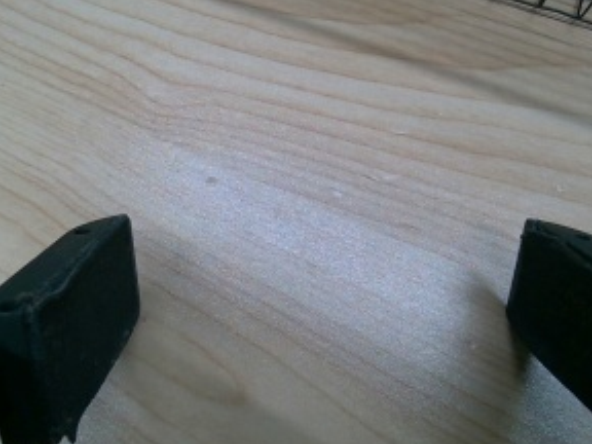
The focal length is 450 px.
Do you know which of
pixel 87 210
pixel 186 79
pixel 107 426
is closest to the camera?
pixel 107 426

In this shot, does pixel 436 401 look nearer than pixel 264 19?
Yes

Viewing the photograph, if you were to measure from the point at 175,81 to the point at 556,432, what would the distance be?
0.127m

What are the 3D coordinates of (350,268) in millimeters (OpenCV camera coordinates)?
(13, 11, 105)

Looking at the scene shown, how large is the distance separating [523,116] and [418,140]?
0.104 ft

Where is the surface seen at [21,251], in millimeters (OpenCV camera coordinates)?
(-66, 7, 105)

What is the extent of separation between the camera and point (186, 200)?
0.112 m

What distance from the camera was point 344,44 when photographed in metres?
0.138

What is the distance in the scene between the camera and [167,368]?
0.094 m

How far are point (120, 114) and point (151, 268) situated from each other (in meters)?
0.048

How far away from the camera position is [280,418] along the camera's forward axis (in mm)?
90

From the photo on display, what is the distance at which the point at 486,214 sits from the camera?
0.112m

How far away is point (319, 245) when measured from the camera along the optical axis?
0.352 feet

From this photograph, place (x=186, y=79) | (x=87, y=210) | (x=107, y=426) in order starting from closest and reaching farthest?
(x=107, y=426) → (x=87, y=210) → (x=186, y=79)

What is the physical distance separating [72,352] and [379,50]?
117 millimetres

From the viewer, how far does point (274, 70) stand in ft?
0.435

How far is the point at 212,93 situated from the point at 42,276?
0.261ft

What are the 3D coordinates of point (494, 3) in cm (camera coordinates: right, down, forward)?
(6.5, -7.2, 14.8)

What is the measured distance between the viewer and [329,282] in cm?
10.3

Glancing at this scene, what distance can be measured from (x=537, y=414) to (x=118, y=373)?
87 millimetres

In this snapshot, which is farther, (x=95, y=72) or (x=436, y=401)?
(x=95, y=72)

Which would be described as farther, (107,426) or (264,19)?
(264,19)

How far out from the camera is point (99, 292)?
0.241 ft
